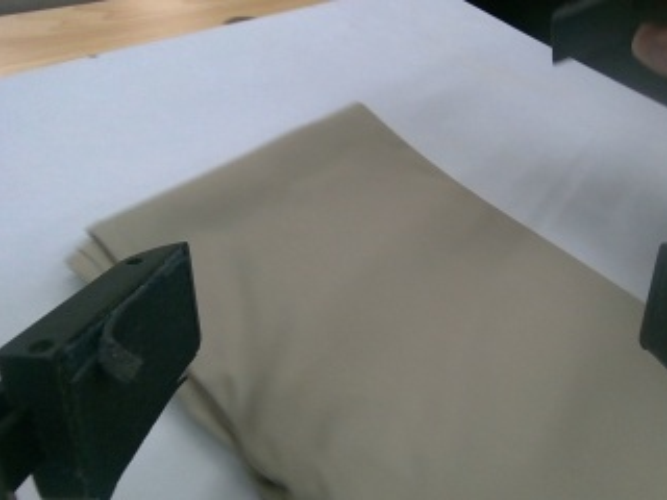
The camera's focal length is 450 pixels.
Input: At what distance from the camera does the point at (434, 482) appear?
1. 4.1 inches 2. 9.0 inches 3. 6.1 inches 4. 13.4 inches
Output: 3
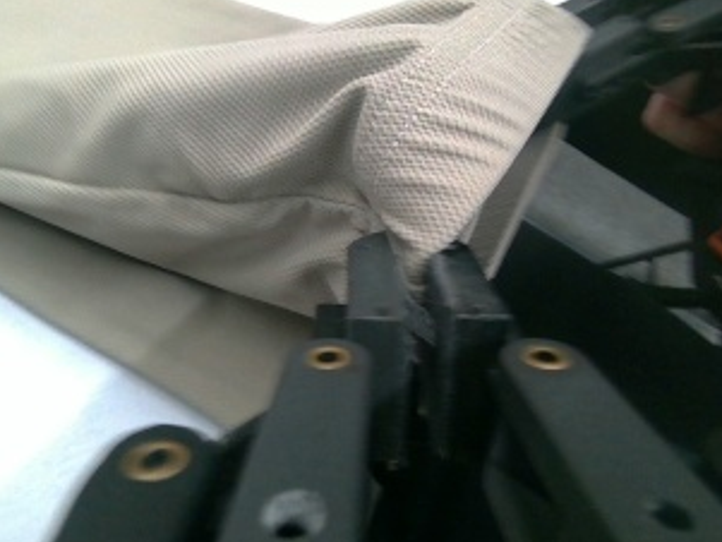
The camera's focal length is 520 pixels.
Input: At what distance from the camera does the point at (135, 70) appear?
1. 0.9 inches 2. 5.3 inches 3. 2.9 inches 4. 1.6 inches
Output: 2
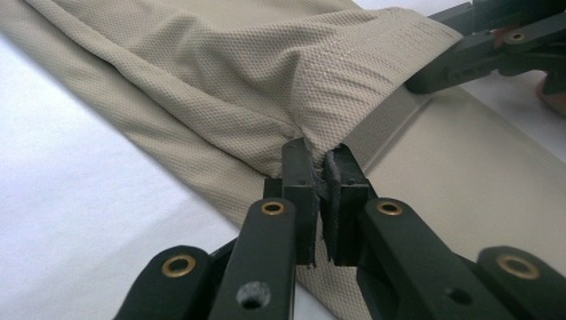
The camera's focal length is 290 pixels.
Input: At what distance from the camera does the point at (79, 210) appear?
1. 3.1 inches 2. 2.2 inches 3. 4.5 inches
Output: 3
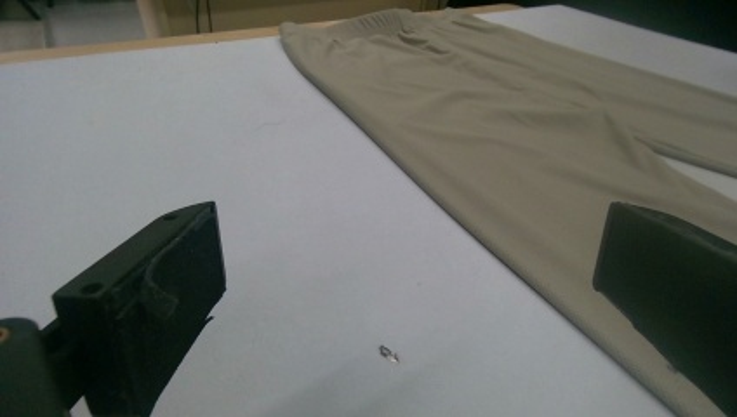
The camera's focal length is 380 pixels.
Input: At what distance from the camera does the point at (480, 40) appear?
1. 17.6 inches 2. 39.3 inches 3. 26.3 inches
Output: 1
